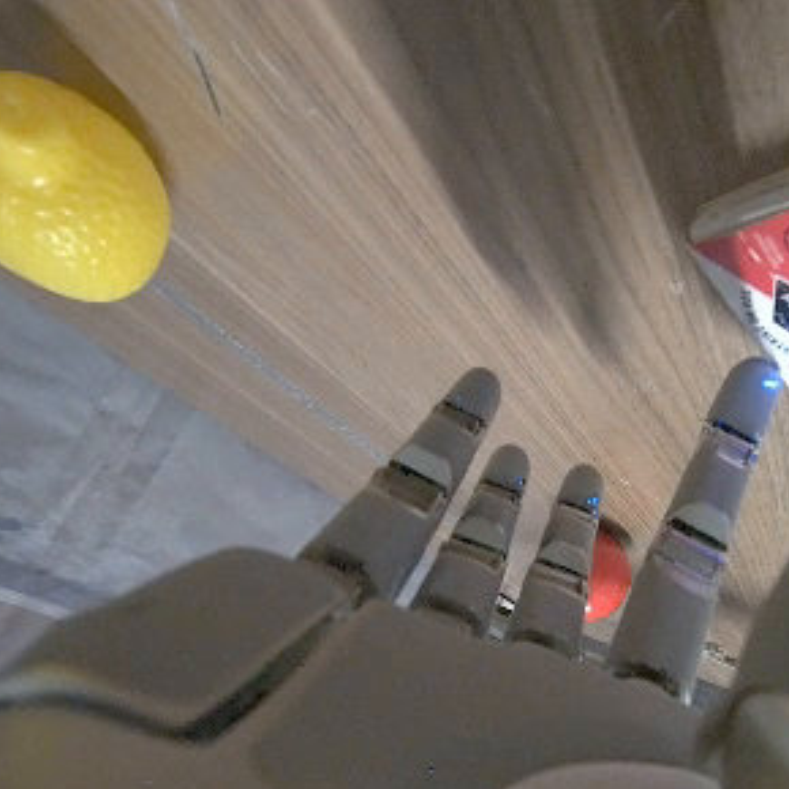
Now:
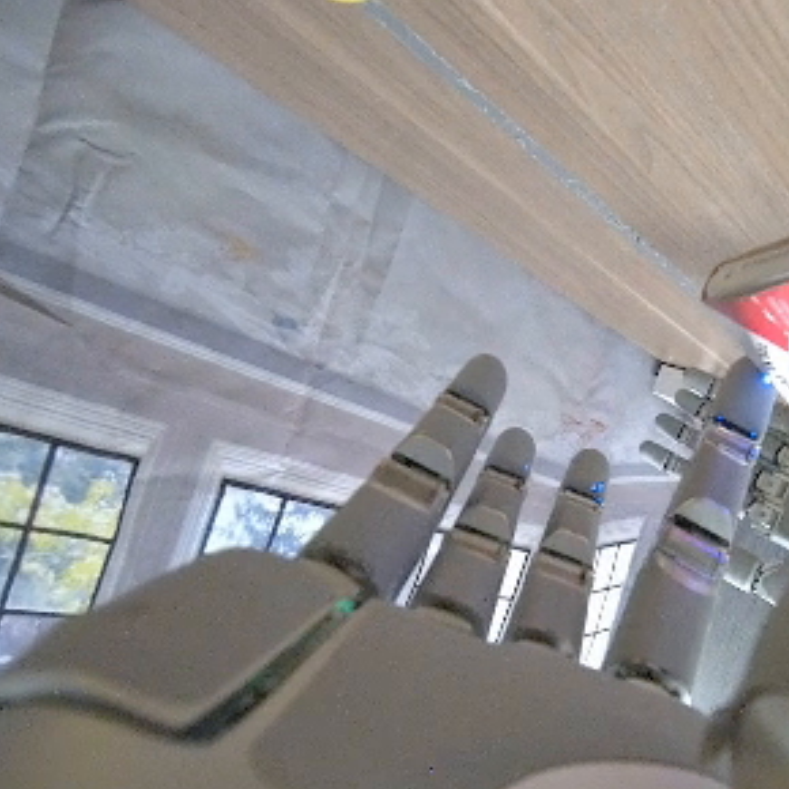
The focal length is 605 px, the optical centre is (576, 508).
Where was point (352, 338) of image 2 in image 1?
[94, 543]
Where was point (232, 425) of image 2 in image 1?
out of view
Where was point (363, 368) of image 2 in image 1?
[102, 576]
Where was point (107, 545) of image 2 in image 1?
out of view
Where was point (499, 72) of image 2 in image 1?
[266, 346]
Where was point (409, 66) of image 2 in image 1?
[183, 323]
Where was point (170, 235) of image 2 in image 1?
out of view
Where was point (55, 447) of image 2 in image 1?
out of view
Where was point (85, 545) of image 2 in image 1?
out of view
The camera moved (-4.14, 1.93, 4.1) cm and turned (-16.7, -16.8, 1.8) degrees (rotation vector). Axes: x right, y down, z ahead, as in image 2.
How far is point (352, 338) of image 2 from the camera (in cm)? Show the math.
Match in image 1: (94, 543)
Lens distortion: small, but non-square pixels can throw off triangulation
Depth: about 59.3 cm
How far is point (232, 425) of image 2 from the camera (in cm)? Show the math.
Match in image 1: out of view, so can't triangulate
Depth: about 54.1 cm
